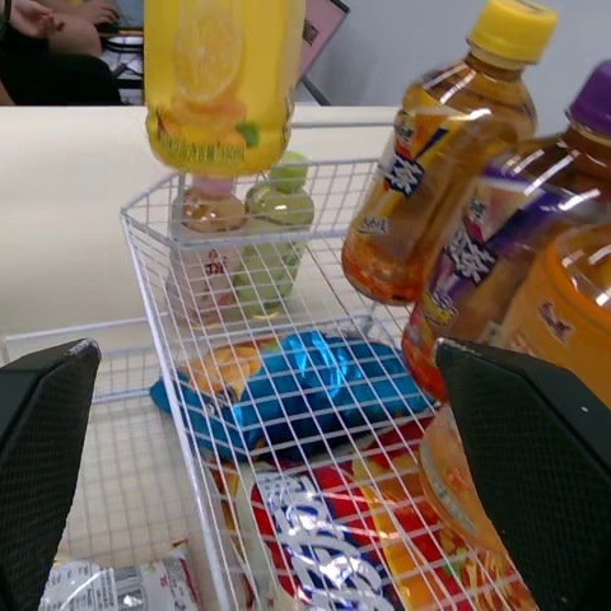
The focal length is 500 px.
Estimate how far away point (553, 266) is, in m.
0.152
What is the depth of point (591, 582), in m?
0.062
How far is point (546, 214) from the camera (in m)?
0.183
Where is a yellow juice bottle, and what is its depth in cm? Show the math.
Location: (220, 56)
Edge pixels: (145, 88), (292, 88)
Apparent span = 292 − 145 = 147 px
Physical span ≈ 6.9 cm
Depth = focal length × physical span / apparent span = 500 × 6.9 / 147 = 23.5 cm
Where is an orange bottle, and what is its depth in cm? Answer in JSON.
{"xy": [469, 108], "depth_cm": 23.4}
